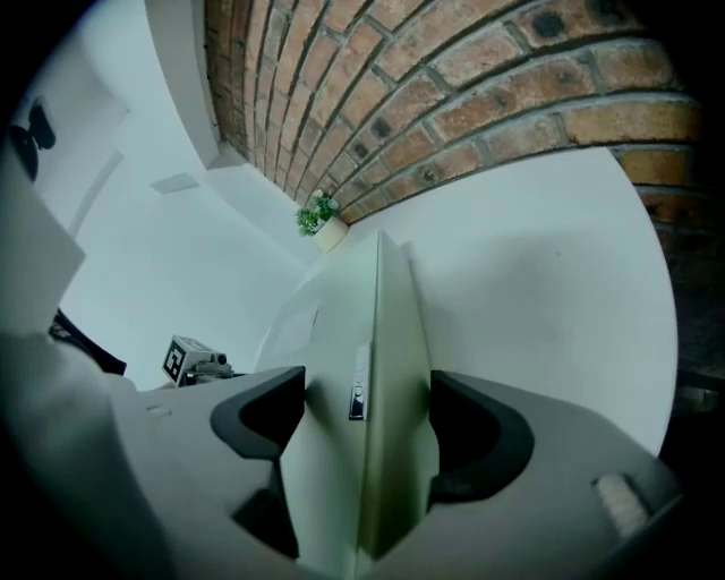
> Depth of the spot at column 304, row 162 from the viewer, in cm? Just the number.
42.7
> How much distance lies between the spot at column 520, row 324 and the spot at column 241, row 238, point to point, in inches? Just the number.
33.9
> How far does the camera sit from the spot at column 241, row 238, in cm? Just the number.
62.5
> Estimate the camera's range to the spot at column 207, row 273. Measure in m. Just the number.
0.570
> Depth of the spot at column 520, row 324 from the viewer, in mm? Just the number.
95
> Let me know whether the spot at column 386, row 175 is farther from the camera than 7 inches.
yes
